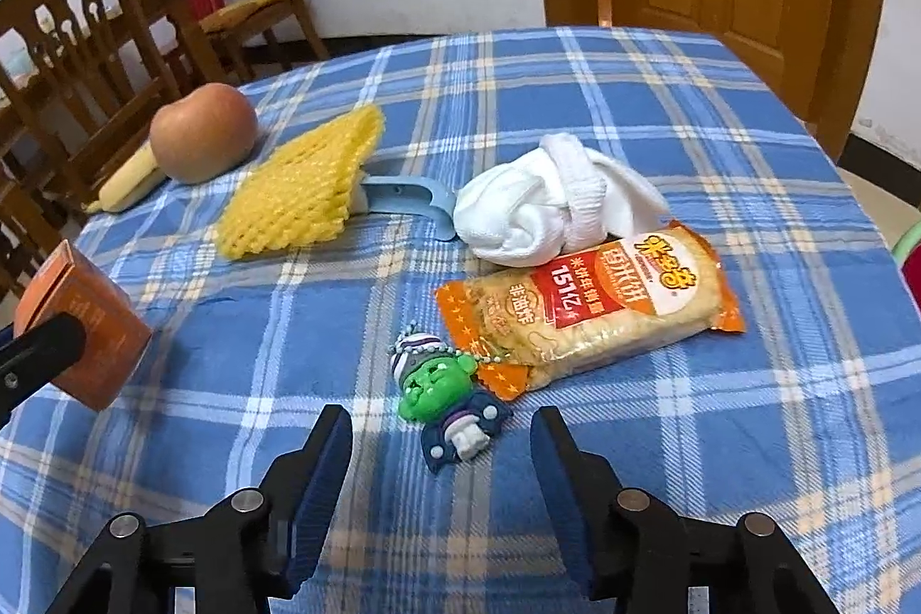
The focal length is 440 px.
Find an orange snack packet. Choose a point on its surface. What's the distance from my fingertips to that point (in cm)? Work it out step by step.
Where the fingertips would meet: pixel (448, 423), depth ≈ 12.9 cm
Orange snack packet: pixel (590, 308), depth ≈ 13.1 cm
Forward = object depth - fingertip depth = 13.1 - 12.9 = 0.2 cm
Right of the fingertips ≈ 4.4 cm
Down from the fingertips ≈ -3.5 cm
Total distance = √(forward² + right² + down²) = √(0.2² + 4.4² + (-3.5)²) = 5.6 cm
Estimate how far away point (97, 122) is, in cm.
69.5
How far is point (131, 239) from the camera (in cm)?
24.7
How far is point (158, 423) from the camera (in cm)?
15.9
